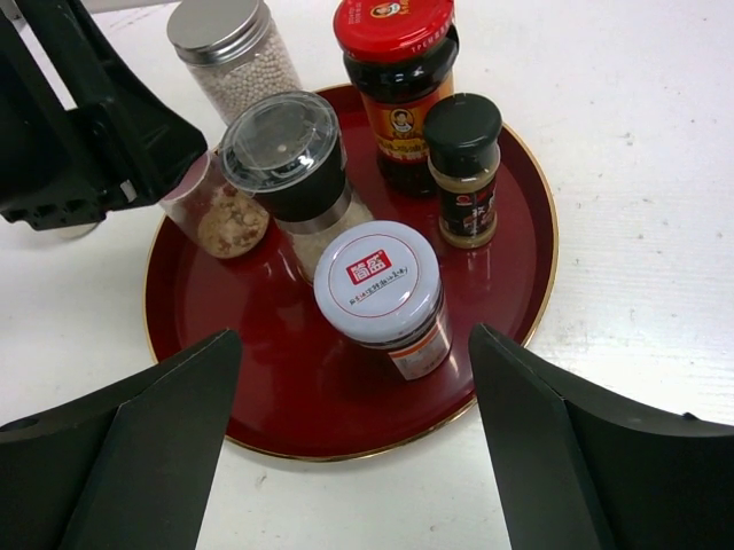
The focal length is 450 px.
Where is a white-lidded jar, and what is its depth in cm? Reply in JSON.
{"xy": [379, 289], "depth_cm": 21.3}
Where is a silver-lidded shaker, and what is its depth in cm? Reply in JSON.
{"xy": [227, 40], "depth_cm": 23.9}
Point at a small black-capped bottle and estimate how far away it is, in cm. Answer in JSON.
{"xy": [462, 126], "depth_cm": 23.1}
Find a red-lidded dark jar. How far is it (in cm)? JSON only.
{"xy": [398, 45], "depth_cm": 22.8}
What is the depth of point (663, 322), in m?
0.270
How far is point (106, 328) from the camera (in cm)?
36.7
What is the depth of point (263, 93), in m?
0.272
